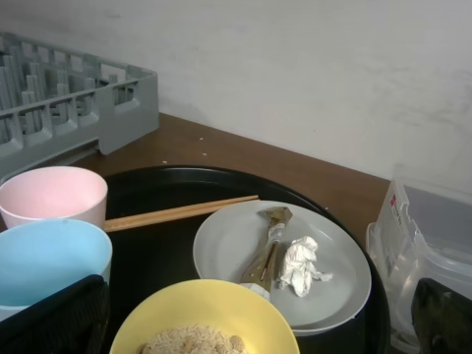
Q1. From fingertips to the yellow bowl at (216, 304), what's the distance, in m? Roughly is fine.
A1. 0.17m

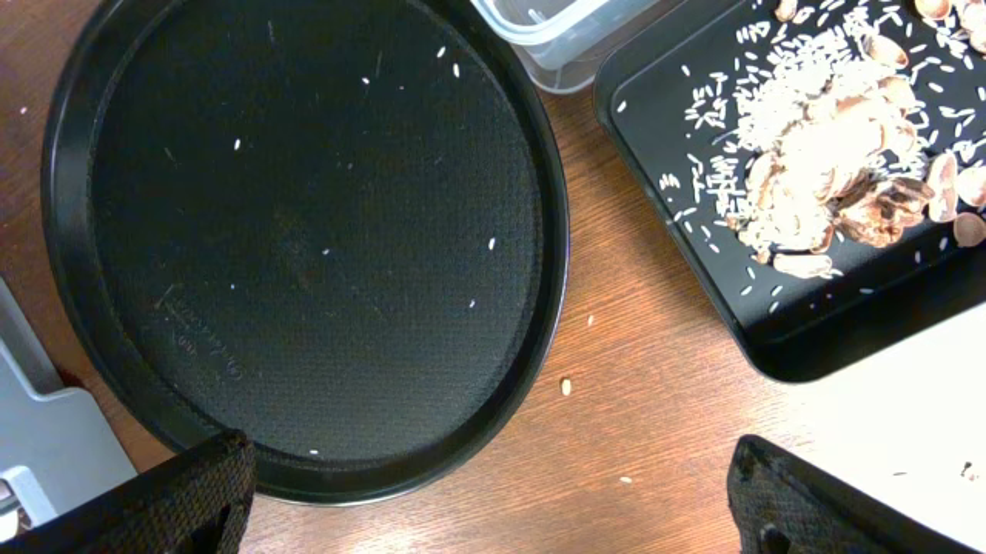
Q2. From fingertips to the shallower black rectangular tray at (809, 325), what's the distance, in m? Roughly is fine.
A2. 0.25m

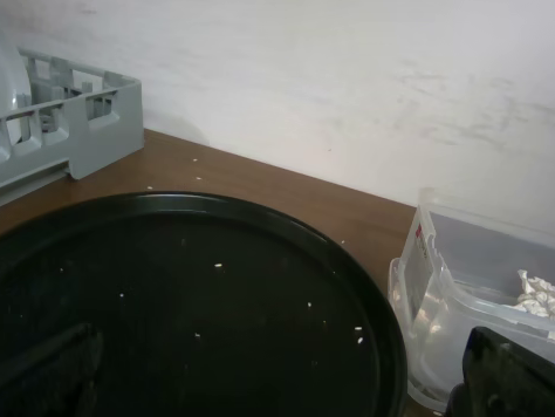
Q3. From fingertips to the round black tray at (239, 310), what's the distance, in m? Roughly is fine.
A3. 0.25m

